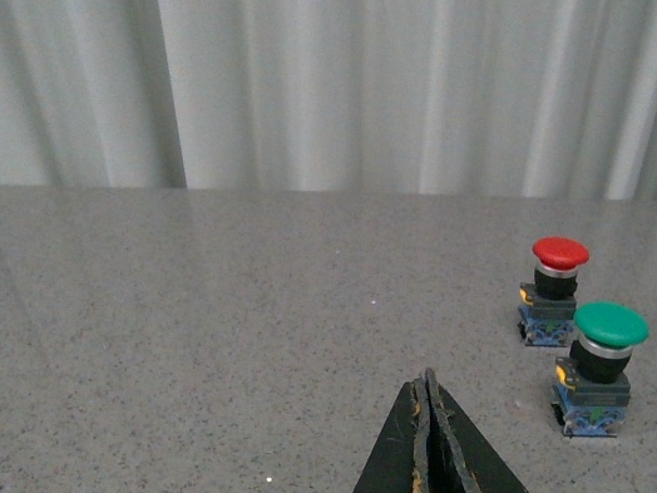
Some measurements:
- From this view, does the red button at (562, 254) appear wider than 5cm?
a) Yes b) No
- b
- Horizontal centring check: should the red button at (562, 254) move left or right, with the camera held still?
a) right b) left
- b
